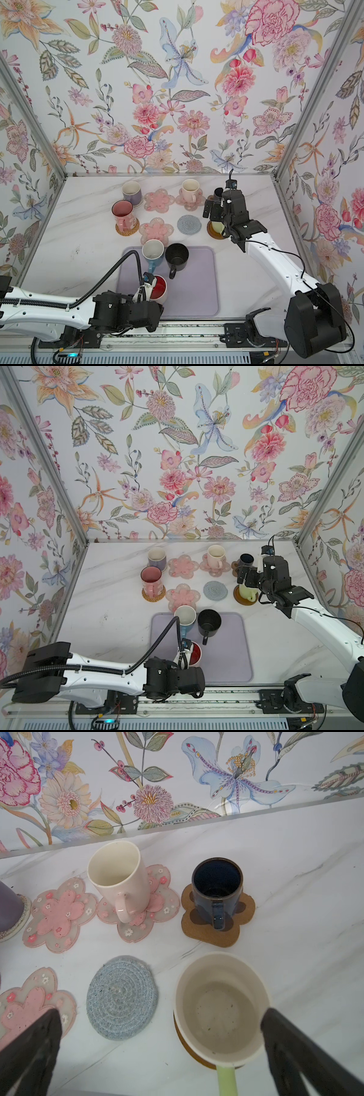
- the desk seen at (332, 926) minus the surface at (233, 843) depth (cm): -9.0
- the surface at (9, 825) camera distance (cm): 45.4
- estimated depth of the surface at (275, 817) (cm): 41.9
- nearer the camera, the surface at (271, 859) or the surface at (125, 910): surface at (125, 910)
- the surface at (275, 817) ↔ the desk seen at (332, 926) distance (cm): 22.6
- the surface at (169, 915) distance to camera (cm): 34.8
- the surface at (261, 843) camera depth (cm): 39.4
